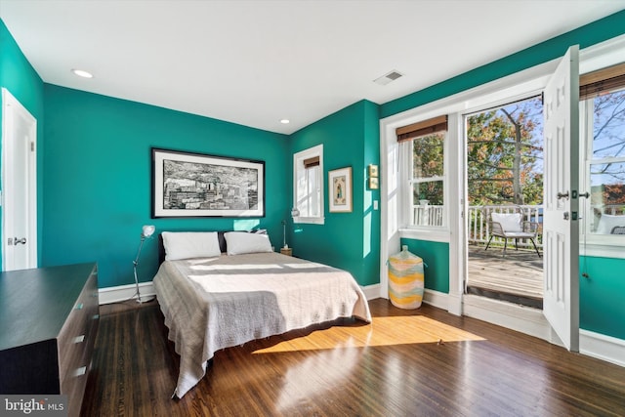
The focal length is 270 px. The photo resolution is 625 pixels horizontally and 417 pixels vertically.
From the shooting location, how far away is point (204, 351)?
70.2 inches

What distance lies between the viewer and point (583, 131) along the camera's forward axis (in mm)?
2275

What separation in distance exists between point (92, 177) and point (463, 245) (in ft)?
14.8

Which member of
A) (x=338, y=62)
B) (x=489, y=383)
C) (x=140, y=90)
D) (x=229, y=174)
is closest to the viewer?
(x=489, y=383)

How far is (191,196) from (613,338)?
4.67 m

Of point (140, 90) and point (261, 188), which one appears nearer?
point (140, 90)

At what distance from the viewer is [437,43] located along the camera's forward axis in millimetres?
2301

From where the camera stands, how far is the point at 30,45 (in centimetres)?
233

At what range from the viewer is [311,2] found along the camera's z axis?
1839 mm

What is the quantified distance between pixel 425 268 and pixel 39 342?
3435mm

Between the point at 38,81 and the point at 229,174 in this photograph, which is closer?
the point at 38,81

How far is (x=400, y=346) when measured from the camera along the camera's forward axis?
2291mm

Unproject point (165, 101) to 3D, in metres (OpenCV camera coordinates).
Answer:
(-1.94, -1.42, 3.53)

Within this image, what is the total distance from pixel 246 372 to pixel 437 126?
3220mm

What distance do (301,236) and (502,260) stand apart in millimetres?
3693

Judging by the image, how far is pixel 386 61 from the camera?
258 cm

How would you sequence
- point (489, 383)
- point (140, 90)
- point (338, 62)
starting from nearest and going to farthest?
point (489, 383), point (338, 62), point (140, 90)

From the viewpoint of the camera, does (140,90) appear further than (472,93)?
Yes

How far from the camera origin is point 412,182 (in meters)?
3.61

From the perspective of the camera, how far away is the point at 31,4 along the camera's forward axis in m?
1.87

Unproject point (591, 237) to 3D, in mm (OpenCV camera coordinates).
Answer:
(2287, 240, 2189)

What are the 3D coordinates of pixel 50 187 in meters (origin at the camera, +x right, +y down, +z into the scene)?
(-3.00, -0.25, 3.05)

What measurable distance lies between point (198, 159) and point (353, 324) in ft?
10.3
